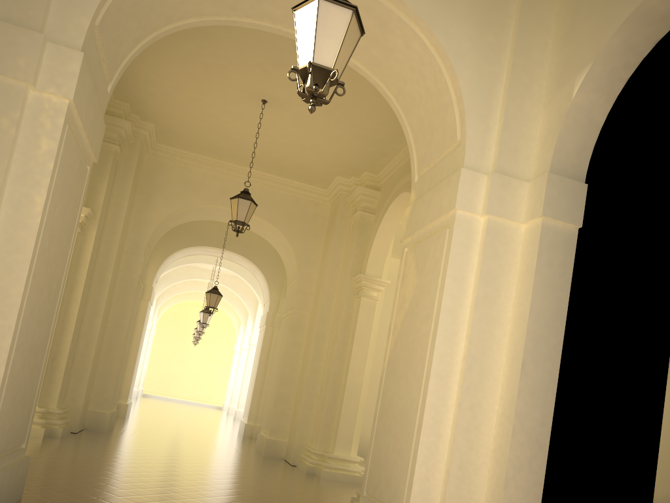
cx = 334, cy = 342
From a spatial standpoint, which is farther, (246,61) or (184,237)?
(184,237)

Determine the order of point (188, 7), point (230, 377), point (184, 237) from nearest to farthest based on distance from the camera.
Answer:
point (188, 7) < point (184, 237) < point (230, 377)

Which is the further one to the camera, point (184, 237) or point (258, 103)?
point (184, 237)

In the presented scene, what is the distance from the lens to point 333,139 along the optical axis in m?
11.3

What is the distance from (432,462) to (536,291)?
1.89 m

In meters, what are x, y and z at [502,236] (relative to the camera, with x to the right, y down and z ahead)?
(1.66, -1.05, 5.66)

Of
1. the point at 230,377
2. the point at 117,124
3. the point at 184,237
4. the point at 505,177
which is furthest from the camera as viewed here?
the point at 230,377

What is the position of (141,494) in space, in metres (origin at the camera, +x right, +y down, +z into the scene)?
(-2.35, 1.84, 6.95)

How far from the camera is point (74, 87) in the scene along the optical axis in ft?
15.6

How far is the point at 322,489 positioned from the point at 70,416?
17.9 ft

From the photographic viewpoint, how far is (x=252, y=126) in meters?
11.4

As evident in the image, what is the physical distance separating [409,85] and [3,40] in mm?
4034

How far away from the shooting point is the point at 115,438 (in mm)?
11859

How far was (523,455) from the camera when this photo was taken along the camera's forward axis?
5.25 metres

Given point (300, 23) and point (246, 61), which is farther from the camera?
point (246, 61)

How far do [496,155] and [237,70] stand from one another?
18.3ft

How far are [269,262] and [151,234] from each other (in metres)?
5.63

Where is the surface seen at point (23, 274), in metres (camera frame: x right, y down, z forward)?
(-2.50, -0.55, 4.61)

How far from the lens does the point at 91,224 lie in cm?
1109

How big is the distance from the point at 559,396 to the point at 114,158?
9.81 meters

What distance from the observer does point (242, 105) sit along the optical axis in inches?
418

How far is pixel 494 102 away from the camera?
5838 millimetres

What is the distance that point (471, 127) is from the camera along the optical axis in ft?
18.9
